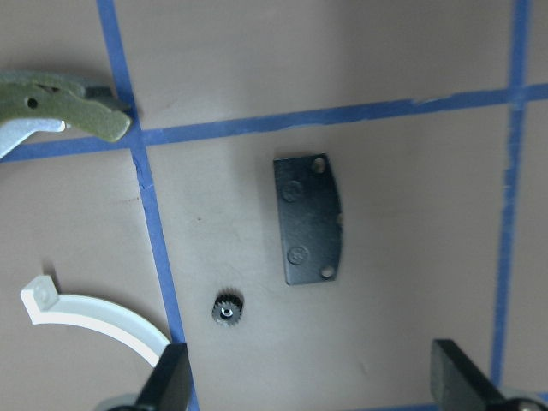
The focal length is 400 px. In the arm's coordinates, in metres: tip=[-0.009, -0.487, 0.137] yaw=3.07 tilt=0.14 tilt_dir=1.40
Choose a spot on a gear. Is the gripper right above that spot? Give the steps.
Gear: at (229, 304)
Spot straight below the gripper: (297, 252)
Error right in the picture ~ -0.048 m
Error up in the picture ~ -0.040 m
Picture right, in the arm's axes = (cos(yaw), sin(yaw)) = (cos(3.07), sin(3.07)) = (-0.997, 0.072)
Picture up, in the arm's axes = (-sin(yaw), cos(yaw)) = (-0.072, -0.997)
Move = error right * picture right + error up * picture up = -0.048 * (-0.997, 0.072) + (-0.040) * (-0.072, -0.997) = (0.051, 0.036) m
New position = tip + move = (-0.009, -0.487) + (0.051, 0.036) = (0.042, -0.451) m
Distance to move = sqrt(0.051**2 + 0.036**2) = 0.062 m
Lined up (within 0.02 m)? 0.062 >= 0.02, so no
